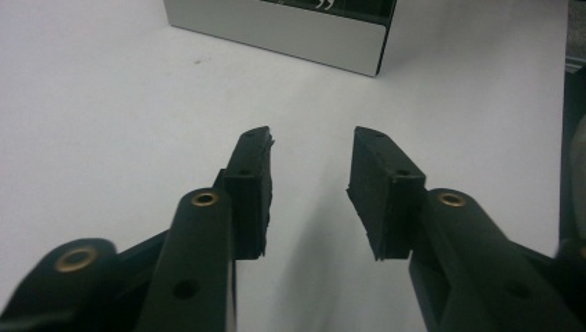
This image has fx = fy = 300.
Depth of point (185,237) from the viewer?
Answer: 64mm
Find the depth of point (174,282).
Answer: 54mm
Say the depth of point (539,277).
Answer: 53mm
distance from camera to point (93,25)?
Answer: 234mm
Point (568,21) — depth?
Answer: 193mm
